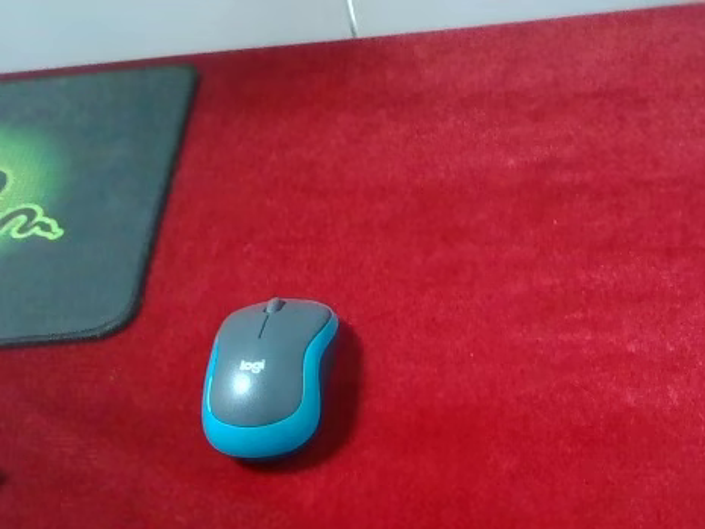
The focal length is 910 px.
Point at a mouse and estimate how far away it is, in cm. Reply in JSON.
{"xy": [270, 356], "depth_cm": 42.2}
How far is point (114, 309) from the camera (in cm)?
49.7
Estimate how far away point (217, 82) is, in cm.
63.0
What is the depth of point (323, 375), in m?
0.439
